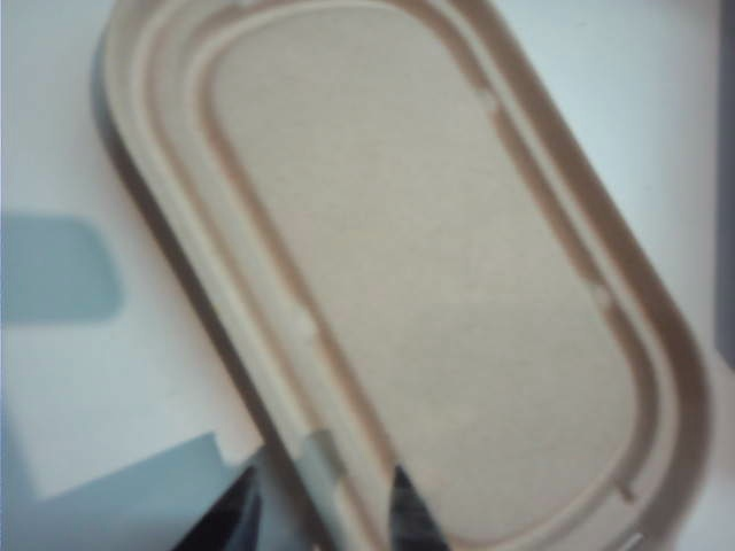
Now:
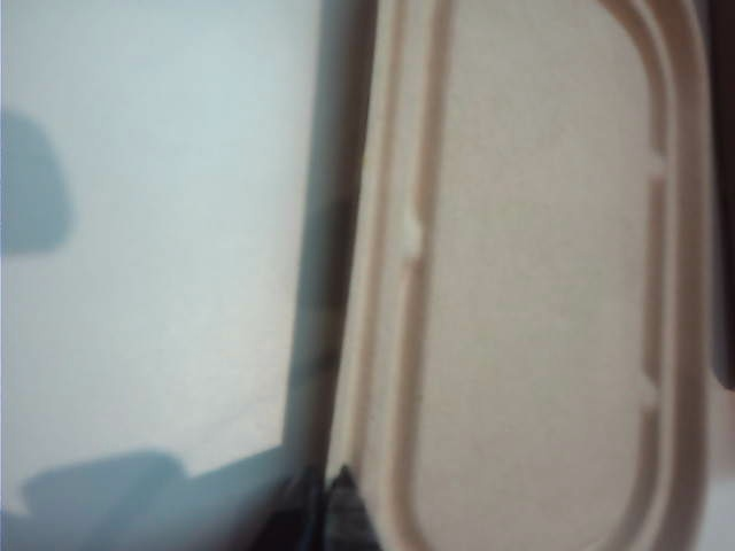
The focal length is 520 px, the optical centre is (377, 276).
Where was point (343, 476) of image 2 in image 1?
on the gripper
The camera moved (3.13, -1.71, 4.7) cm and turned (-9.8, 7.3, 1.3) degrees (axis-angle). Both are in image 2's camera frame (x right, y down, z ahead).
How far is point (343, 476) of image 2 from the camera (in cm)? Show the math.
Match in image 1: it moves with the camera, so can't triangulate
Estimated depth ≈ 9.0 cm
